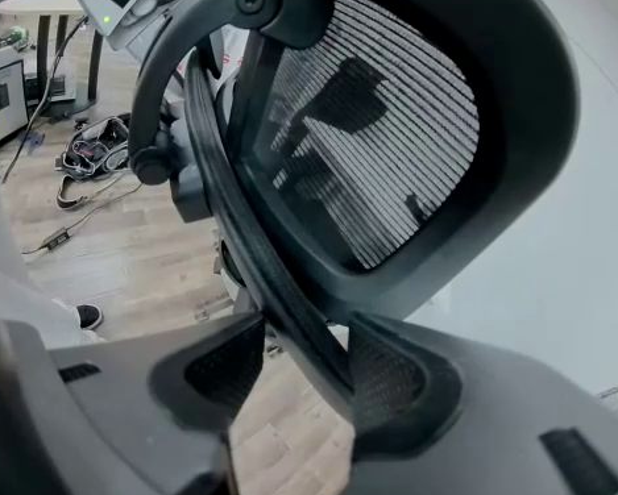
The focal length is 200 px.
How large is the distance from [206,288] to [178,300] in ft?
0.465

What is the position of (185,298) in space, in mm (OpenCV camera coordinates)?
(-550, 243, 810)

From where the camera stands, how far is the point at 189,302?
2.671ft

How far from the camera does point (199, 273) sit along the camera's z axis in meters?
0.899

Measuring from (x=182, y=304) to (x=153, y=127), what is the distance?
0.805 m

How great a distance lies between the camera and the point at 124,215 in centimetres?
73.6

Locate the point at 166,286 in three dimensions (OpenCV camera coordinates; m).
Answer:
(-0.622, 0.191, 0.771)

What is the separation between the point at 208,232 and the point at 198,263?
20.1 centimetres

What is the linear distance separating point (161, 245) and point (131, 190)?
361 mm

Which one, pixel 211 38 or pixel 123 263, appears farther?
pixel 123 263

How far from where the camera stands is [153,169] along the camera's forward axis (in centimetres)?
27.0

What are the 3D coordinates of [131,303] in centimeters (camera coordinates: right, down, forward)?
(-70.6, 25.4, 63.9)

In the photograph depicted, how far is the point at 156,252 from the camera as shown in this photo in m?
0.791

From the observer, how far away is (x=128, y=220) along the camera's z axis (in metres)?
0.743

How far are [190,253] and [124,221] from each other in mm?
359

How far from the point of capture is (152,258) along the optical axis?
0.768 metres

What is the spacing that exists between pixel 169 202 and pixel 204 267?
421 millimetres

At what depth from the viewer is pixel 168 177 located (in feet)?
0.961

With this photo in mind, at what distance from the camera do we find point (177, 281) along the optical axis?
0.813 m
